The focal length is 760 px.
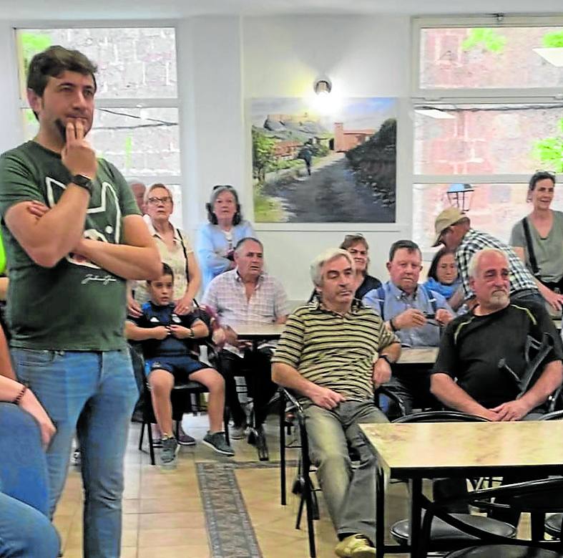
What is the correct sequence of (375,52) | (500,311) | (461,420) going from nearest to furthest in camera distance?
(461,420) → (500,311) → (375,52)

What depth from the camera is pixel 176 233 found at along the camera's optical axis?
4.80m

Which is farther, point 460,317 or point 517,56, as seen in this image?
point 517,56

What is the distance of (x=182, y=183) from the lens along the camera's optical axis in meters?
6.38

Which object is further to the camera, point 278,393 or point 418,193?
point 418,193

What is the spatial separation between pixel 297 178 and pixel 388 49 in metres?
1.26

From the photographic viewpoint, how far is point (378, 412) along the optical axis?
3.15m

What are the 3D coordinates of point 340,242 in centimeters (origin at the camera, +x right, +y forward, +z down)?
(49, 629, -30)

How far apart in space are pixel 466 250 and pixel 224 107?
2964 millimetres

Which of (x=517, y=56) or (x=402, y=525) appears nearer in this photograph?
(x=402, y=525)

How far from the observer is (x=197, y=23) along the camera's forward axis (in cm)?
596

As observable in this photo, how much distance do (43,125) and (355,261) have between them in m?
3.08

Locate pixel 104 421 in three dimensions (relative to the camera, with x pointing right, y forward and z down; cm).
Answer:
(-45, 191, 36)

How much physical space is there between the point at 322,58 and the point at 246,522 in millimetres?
4035

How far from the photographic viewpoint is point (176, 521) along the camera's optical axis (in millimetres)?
3266

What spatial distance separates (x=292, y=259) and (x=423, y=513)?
4.10 m

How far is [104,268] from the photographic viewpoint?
6.04 ft

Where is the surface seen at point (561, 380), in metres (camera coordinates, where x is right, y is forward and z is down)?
(1.15, 3.12, 0.42)

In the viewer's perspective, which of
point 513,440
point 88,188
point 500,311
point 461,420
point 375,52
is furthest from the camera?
point 375,52

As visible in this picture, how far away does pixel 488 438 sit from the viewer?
209 cm

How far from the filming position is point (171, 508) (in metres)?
3.41

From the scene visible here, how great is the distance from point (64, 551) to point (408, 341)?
214 centimetres

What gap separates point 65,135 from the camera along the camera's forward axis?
1809 millimetres
